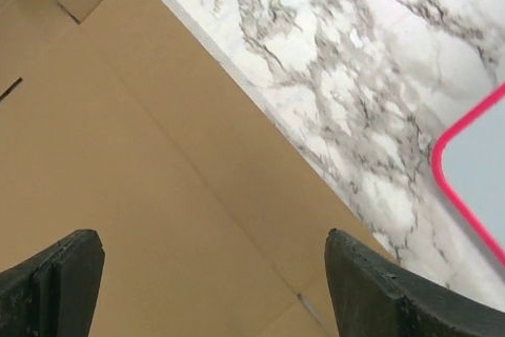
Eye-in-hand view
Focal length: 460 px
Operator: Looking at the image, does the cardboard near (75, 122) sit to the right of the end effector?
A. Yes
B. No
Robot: B
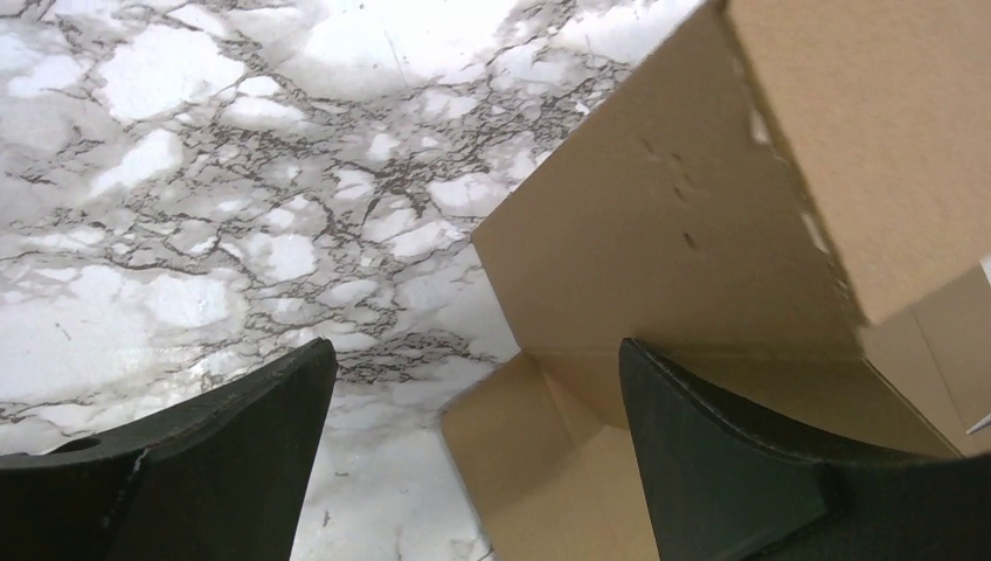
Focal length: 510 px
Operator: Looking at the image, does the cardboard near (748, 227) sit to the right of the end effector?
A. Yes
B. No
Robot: A
